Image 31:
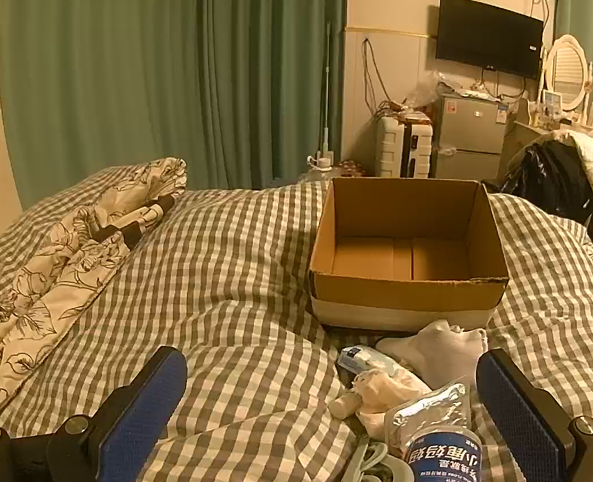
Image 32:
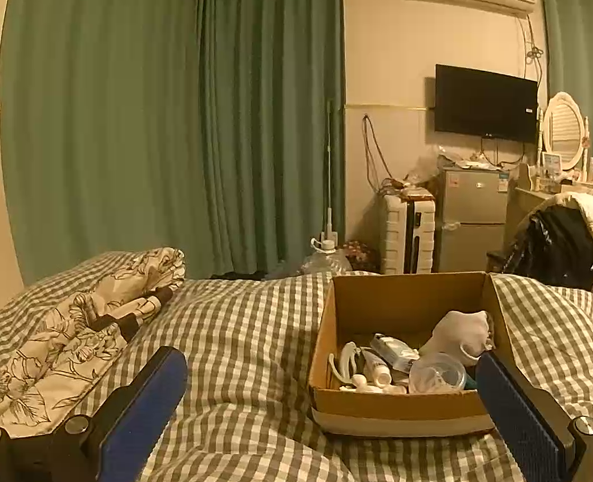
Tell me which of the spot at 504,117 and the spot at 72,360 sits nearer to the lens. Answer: The spot at 72,360 is closer to the camera.
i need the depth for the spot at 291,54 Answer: I'd say 203.6cm.
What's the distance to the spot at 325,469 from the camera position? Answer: It's about 28.7cm away.
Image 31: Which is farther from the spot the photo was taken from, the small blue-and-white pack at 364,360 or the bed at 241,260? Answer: I'd go with the bed.
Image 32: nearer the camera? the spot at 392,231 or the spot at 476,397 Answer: The spot at 476,397, it seems.
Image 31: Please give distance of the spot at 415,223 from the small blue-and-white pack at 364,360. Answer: roughly 24.8cm
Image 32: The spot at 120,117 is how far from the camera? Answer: Maybe 125.8cm.
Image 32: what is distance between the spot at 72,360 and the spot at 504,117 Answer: It comes to 238.8cm.
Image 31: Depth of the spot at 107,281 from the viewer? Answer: The spot at 107,281 sits about 48.1cm away.
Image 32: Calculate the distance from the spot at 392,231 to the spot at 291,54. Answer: Looks like 129.5cm.
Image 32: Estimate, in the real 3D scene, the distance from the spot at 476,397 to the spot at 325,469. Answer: Approximately 16.4cm.
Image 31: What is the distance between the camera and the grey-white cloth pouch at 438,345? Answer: The camera is 31.8cm from the grey-white cloth pouch at 438,345.
